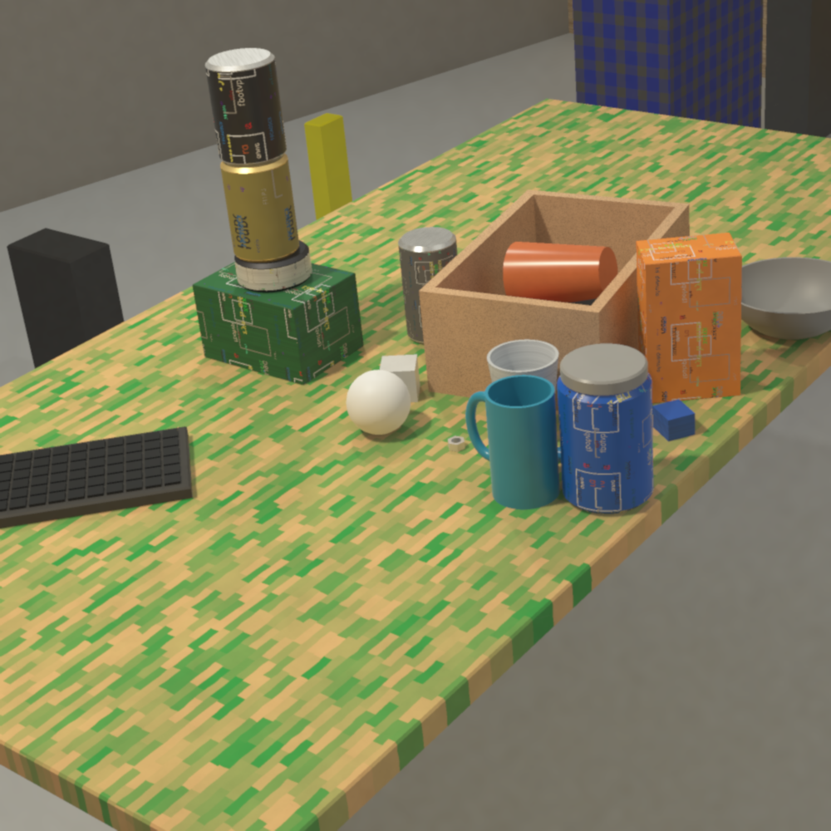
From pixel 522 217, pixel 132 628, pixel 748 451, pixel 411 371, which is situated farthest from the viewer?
pixel 748 451

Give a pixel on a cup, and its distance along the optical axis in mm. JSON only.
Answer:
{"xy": [558, 271], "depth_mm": 1679}

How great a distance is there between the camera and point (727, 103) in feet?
10.365

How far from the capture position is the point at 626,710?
2.469 m

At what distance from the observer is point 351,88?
537.2cm

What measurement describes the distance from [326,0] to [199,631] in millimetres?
4149

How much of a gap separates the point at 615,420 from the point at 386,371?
0.301 m

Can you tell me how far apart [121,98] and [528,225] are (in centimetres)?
325.6

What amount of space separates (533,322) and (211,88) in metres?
0.421

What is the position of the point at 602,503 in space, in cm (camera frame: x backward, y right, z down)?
(-144.6, 17.2, 8.1)

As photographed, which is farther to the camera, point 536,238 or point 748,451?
point 748,451

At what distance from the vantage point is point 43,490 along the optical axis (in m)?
1.554

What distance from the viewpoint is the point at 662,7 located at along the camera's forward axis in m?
2.894

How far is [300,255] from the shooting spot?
1.740m

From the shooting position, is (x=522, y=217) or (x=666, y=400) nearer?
(x=666, y=400)

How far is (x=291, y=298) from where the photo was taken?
5.651 ft

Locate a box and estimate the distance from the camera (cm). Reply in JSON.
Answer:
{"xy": [690, 316], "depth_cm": 158.8}

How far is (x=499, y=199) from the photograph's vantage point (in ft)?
7.174

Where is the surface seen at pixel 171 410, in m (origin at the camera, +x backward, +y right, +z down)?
(-1.718, -0.268, -0.006)
